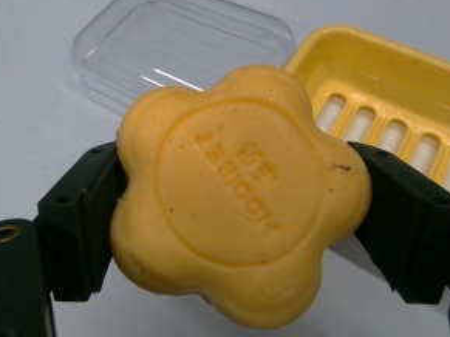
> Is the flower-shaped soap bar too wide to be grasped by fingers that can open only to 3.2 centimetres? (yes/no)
Yes.
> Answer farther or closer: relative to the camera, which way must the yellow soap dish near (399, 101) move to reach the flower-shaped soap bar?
Closer.
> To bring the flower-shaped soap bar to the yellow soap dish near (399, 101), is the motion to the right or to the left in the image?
Right.
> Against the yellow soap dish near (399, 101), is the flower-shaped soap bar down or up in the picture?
Down.
